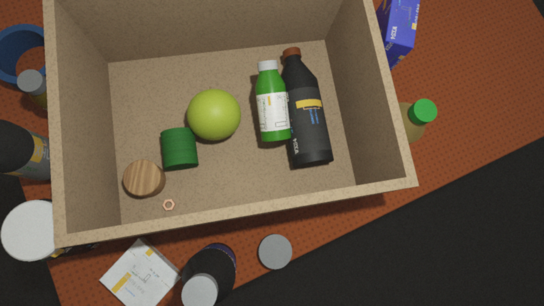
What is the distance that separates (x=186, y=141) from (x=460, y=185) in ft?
4.752

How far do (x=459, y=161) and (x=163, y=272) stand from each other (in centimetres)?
51.9

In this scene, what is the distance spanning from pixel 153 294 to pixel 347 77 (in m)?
0.430

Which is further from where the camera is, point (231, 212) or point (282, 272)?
point (282, 272)

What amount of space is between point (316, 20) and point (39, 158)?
1.450ft

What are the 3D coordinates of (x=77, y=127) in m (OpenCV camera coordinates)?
(-0.236, -0.031, 0.404)

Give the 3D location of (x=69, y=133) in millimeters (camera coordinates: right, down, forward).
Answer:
(-231, -23, 382)

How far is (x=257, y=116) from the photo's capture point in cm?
56.2

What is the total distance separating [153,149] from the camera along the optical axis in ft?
1.753

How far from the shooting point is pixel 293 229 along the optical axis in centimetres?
53.3

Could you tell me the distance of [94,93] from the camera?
18.74 inches

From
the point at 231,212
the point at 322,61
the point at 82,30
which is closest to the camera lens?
the point at 231,212

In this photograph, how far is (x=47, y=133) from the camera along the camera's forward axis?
52.6 cm

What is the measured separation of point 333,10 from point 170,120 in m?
0.312

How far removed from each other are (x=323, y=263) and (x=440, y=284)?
20.43 inches

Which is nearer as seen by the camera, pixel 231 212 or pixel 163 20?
pixel 231 212

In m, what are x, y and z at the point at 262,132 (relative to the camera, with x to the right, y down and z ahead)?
(-0.014, -0.031, 0.495)

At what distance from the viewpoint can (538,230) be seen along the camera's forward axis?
152.8 cm

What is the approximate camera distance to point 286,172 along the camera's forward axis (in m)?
0.548

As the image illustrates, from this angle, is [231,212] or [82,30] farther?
[82,30]

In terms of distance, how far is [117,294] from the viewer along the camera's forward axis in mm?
465

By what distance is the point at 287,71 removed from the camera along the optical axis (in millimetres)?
529

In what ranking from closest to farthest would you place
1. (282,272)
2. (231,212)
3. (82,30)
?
1. (231,212)
2. (82,30)
3. (282,272)
